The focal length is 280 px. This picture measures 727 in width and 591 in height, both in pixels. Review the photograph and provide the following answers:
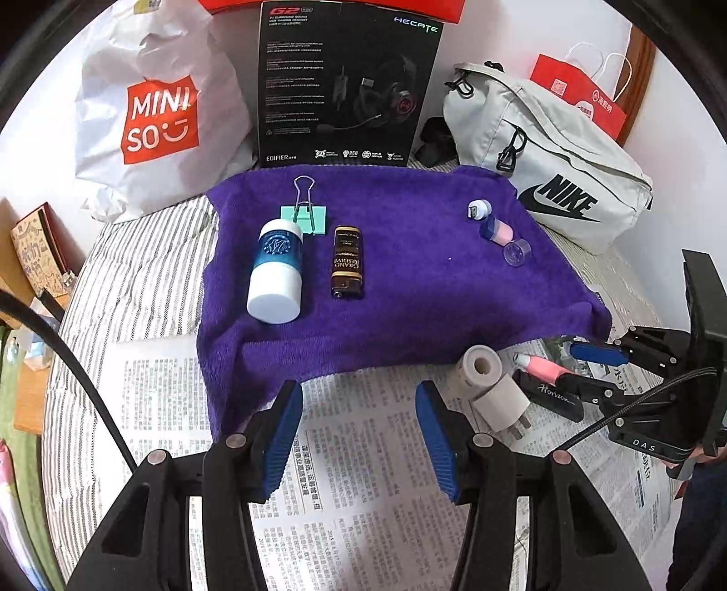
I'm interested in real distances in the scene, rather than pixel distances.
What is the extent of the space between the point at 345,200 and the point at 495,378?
0.23 metres

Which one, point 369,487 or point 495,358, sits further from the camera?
point 495,358

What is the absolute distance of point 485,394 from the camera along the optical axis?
0.16m

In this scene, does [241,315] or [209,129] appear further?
[209,129]

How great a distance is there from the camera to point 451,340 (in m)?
0.17

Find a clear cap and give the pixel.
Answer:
(517, 252)

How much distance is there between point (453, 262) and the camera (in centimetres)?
25.0

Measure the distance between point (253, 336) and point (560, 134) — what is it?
45.3 cm

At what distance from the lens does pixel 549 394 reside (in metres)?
0.17

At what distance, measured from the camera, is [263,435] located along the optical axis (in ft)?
0.26

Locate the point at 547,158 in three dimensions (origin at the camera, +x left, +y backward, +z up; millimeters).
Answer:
(-247, -261, 206)

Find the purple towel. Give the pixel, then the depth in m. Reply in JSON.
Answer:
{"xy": [409, 282], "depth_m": 0.229}

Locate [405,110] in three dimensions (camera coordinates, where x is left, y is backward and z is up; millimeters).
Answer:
(-61, -287, 266)

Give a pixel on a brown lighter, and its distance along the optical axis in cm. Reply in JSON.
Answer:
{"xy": [347, 262], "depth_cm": 21.7}

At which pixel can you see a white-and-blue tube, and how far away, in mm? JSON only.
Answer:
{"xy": [275, 271], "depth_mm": 173}

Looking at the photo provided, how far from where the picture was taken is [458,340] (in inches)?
6.72

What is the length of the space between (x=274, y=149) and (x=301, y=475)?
1.158ft

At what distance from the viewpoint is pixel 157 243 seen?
0.23 meters

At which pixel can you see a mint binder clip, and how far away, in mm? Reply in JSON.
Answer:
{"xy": [304, 217], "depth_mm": 238}

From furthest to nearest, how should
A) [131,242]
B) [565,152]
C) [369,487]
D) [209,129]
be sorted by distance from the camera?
[565,152]
[131,242]
[209,129]
[369,487]

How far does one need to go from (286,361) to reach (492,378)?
12.5 centimetres

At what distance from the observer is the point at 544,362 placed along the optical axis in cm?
19.0
